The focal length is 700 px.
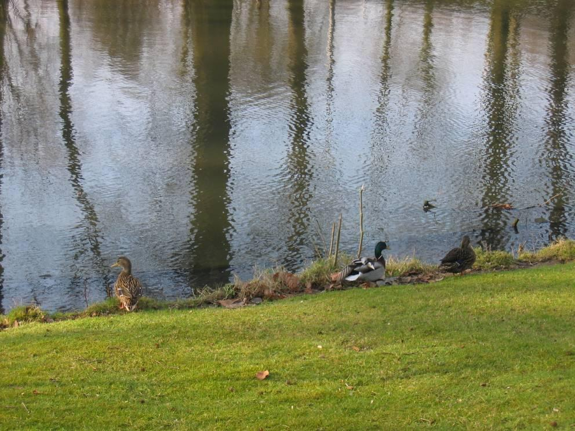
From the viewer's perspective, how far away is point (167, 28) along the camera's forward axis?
2800 cm

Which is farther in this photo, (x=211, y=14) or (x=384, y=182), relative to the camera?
(x=211, y=14)

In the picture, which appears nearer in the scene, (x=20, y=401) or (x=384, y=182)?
(x=20, y=401)

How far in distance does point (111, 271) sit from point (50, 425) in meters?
5.88

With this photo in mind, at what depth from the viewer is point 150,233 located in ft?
41.4

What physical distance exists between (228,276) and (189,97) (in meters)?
9.57

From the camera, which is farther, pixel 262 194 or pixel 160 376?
pixel 262 194

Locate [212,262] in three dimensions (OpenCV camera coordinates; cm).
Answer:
(-127, 79, 1184)

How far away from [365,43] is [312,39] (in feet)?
6.62

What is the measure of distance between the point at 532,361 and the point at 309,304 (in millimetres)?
3028

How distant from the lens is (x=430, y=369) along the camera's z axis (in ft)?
21.7

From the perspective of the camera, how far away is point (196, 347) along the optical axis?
24.0 feet

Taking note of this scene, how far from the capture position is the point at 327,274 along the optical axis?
1031cm

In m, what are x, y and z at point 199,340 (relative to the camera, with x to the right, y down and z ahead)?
(-0.94, 1.34, 7.54)

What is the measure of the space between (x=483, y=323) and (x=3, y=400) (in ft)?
16.2

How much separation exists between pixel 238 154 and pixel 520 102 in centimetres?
929

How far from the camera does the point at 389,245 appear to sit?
41.1 ft

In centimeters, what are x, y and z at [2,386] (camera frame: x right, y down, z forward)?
(-257, 154, 633)

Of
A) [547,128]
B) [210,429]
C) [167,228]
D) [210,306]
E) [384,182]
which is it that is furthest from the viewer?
[547,128]

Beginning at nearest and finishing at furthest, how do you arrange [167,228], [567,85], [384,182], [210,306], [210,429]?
[210,429] < [210,306] < [167,228] < [384,182] < [567,85]

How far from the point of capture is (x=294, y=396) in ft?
20.1

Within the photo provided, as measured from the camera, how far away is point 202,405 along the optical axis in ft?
19.6

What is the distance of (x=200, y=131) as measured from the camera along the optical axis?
17422 millimetres
